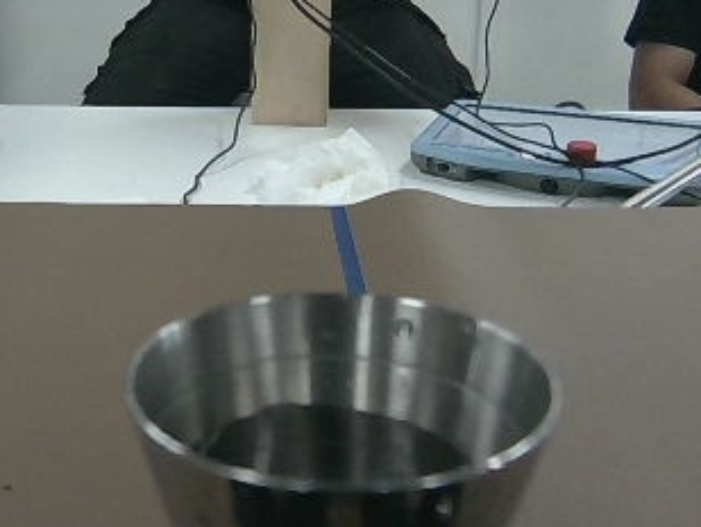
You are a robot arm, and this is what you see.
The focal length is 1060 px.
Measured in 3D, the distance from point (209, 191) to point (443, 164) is 24.4 centimetres.
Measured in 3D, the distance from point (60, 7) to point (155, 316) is 209.0 centimetres.
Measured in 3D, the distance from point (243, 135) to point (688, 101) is 81.7 centimetres.
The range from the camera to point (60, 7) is 242.3 centimetres.
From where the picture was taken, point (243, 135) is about 122.7 centimetres away.
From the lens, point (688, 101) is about 170.3 centimetres away.
